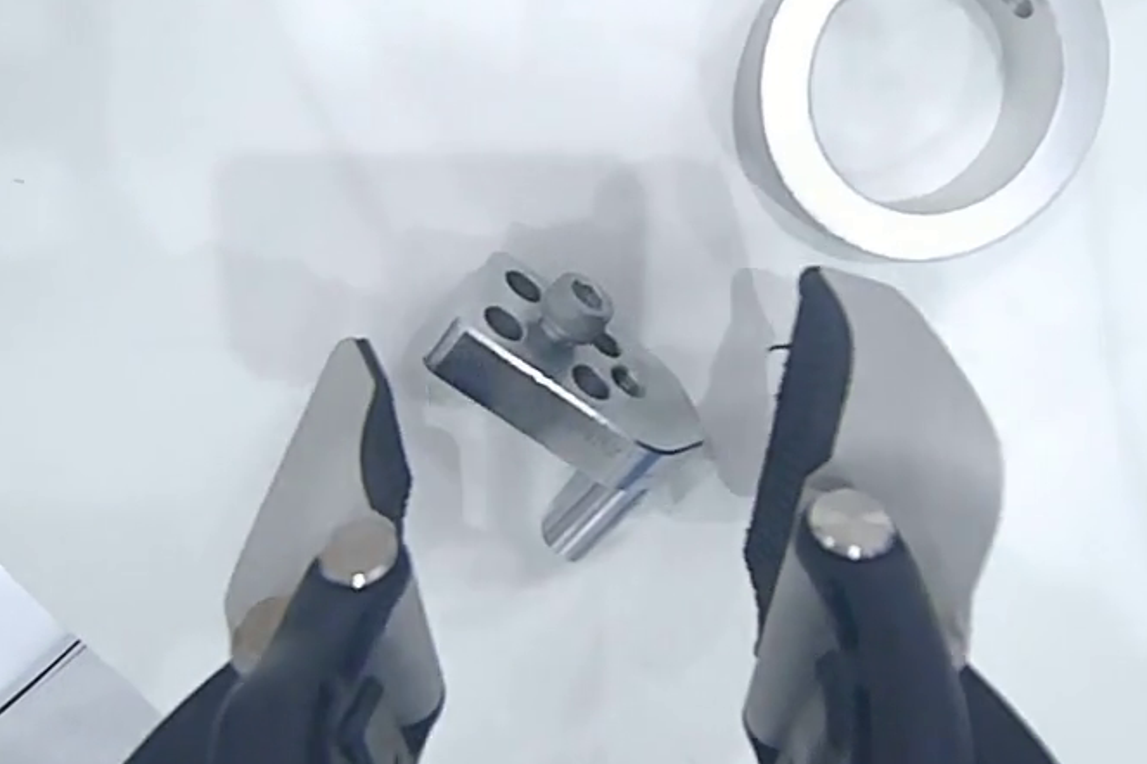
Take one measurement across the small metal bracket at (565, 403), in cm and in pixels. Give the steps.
Physical size ≈ 3.9 cm
Endpoints: (469, 283), (641, 498)
Size in the image = √((641 − 469)² + (498 − 283)²) = 275 px
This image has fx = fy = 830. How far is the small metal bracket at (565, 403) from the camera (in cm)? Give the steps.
Distance = focal length × physical size / size in the image = 830 × 3.9 / 275 = 11.8 cm
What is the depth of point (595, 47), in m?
0.124
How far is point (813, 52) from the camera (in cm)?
11.2
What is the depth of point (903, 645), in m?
0.075
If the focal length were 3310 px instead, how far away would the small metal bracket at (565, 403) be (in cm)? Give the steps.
Distance = focal length × physical size / size in the image = 3310 × 3.9 / 275 = 46.9 cm
